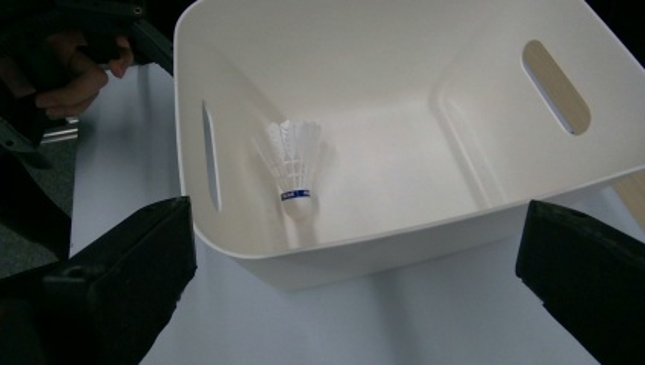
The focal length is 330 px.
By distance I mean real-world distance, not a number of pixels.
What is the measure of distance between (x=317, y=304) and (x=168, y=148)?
21.5 centimetres

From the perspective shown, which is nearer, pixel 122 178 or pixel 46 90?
pixel 46 90

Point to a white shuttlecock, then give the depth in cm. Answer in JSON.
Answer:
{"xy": [294, 166], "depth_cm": 31.3}

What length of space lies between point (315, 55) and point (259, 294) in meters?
0.209

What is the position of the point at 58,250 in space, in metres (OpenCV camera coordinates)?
(-0.394, 0.102, 0.491)

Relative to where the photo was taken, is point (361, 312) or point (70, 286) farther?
point (361, 312)

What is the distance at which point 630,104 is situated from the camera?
0.195 metres

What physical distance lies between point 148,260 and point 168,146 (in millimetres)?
302

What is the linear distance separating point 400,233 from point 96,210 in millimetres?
295

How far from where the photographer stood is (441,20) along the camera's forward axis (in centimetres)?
28.7

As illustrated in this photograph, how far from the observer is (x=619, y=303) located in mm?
63

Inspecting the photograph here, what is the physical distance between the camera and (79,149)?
13.19 inches

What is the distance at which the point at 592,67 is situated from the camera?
8.38 inches

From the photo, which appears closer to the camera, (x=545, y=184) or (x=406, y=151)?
(x=545, y=184)

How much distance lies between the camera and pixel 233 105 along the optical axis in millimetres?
280

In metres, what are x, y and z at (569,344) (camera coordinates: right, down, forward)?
(0.198, 0.129, 0.262)

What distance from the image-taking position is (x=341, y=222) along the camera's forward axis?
30.2 cm

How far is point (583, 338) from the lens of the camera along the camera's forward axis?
0.071m
